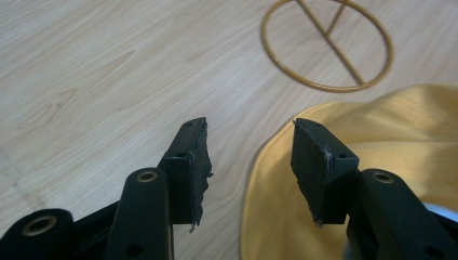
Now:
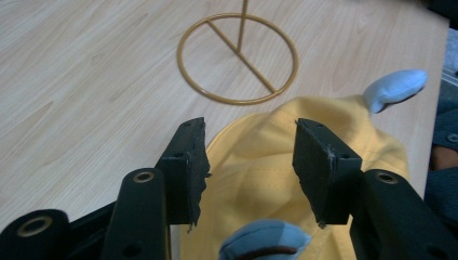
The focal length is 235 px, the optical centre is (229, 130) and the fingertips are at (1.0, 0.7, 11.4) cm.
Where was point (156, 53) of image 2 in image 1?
[239, 22]
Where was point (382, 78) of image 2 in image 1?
out of view
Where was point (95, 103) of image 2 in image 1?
[173, 60]
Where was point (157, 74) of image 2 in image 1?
[238, 42]
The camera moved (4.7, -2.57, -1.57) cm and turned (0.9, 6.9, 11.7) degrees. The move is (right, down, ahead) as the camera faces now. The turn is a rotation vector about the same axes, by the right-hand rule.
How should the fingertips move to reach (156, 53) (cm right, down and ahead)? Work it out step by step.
In image 1: (239, 22)
Lens distortion: small
With the camera's turn undone = (239, 22) rotated by (-0.9, -6.9, -11.7) degrees = (189, 29)
Disparity in x = 189 - 156 = 33 px
Pixels from centre = 189 - 229 = -40 px
Depth = (focal length * move right - pixels from centre * move ahead) / disparity = (235 * 4.7 - (-40) * (-1.57)) / 33 = (1104.5 - 62.8) / 33 = 1041.7 / 33 = 31.6 cm
Right of the camera = (x - centre x) * depth / focal length = (156 - 229) * 31.6 / 235 = -9.8 cm
Down from the camera = (y - centre y) * depth / focal length = (53 - 130) * 31.6 / 235 = -10.4 cm
Offset = (right, down, depth) - fingertips = (-9.8, -10.4, 31.6) - (1.0, 0.7, 11.4) = (-10.8, -11.1, 20.2) cm
Would closing now pinch that exact spot? no
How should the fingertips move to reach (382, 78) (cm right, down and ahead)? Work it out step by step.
In image 1: out of view, so can't triangulate
Depth ≈ 13.2 cm
Right of the camera = (x - centre x) * depth / focal length = (382 - 229) * 13.2 / 235 = 8.6 cm
Down from the camera = (y - centre y) * depth / focal length = (78 - 130) * 13.2 / 235 = -2.9 cm
Offset = (right, down, depth) - fingertips = (8.6, -2.9, 13.2) - (1.0, 0.7, 11.4) = (7.6, -3.6, 1.8) cm
Would closing now pinch that exact spot? no
